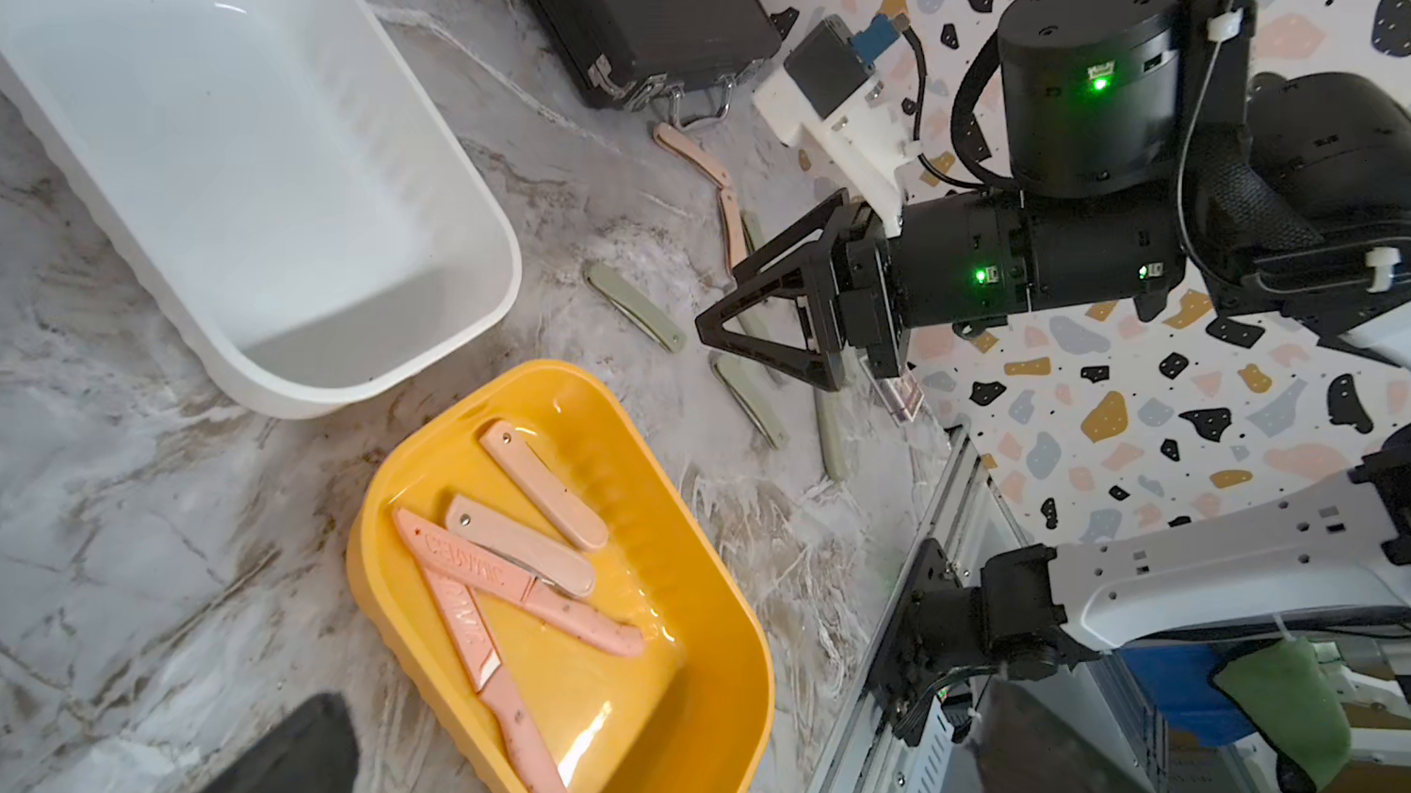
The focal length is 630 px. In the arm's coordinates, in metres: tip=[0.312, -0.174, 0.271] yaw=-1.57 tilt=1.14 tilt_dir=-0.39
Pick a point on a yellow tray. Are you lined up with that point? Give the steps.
Yellow tray: at (655, 728)
Spot straight below the gripper: (279, 745)
Error right in the image: about 0.198 m
Error up in the image: about 0.010 m
Image right, in the arm's axes = (cos(yaw), sin(yaw)) = (cos(-1.57), sin(-1.57)) = (0.001, -1.000)
Image up, in the arm's axes = (-sin(yaw), cos(yaw)) = (1.000, 0.001)
Move = error right * image right + error up * image up = 0.198 * (0.001, -1.000) + 0.010 * (1.000, 0.001) = (0.010, -0.198) m
Goal = tip + move = (0.312, -0.174) + (0.010, -0.198) = (0.322, -0.372) m
Length of the move = sqrt(0.010^2 + (-0.198)^2) = 0.198 m
Lined up (within 0.02 m)? 0.198 >= 0.02, so no
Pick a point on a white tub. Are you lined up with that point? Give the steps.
White tub: at (190, 53)
Spot straight below the gripper: (279, 745)
Error right in the image: about -0.128 m
Error up in the image: about 0.296 m
Image right, in the arm's axes = (cos(yaw), sin(yaw)) = (cos(-1.57), sin(-1.57)) = (0.001, -1.000)
Image up, in the arm's axes = (-sin(yaw), cos(yaw)) = (1.000, 0.001)
Move = error right * image right + error up * image up = -0.128 * (0.001, -1.000) + 0.296 * (1.000, 0.001) = (0.296, 0.128) m
Goal = tip + move = (0.312, -0.174) + (0.296, 0.128) = (0.608, -0.046) m
Length of the move = sqrt(0.296^2 + 0.128^2) = 0.322 m
Lined up (within 0.02 m)? 0.322 >= 0.02, so no
